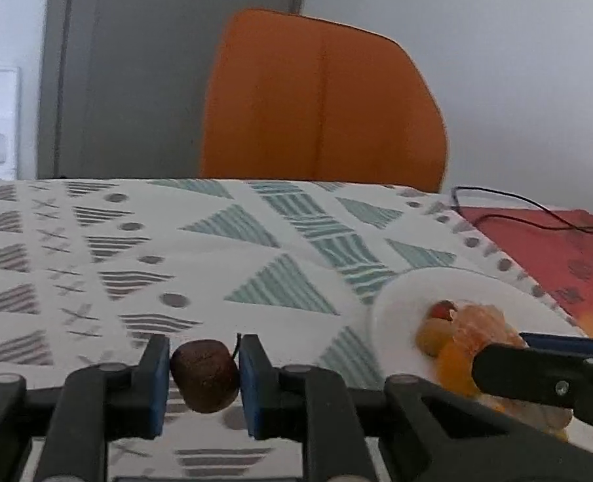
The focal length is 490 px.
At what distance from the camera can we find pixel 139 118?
1580 mm

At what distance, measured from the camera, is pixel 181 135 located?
5.543 feet

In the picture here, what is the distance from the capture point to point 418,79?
84.4 cm

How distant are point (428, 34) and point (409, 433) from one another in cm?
128.5

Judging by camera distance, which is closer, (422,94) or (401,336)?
(401,336)

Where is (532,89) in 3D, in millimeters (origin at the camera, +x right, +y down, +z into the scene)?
(527, -318, 941)

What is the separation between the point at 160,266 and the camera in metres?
0.333

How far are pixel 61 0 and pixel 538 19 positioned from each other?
1.324 m

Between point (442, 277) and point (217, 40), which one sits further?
point (217, 40)

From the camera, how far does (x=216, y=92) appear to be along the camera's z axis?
0.629 metres

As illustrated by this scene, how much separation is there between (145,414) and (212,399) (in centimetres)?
3.6

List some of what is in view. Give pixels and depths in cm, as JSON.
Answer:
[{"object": "patterned cloth", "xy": [81, 266], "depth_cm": 30.7}, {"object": "plate", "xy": [397, 317], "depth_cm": 31.8}, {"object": "small dark brown round fruit", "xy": [203, 375], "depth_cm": 12.5}, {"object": "orange chair", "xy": [320, 101], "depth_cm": 79.4}, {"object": "red mat", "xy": [546, 244], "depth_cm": 60.7}]

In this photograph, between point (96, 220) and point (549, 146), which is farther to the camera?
point (549, 146)

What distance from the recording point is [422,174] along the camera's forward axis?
849 millimetres

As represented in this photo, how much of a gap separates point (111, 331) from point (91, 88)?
141.8 cm

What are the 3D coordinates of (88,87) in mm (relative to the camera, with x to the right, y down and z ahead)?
(-666, -507, 1436)

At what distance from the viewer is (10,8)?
1.176 meters

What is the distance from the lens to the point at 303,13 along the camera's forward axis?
1.654 m
